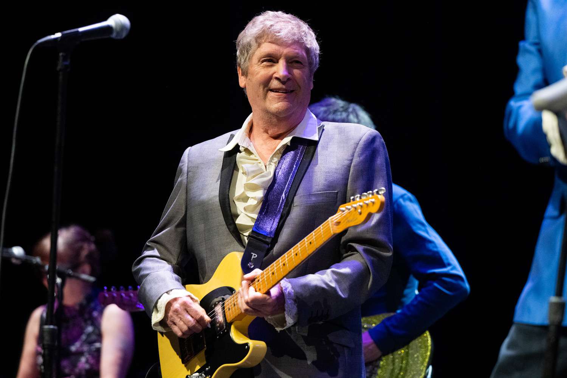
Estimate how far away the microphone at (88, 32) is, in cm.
531.2
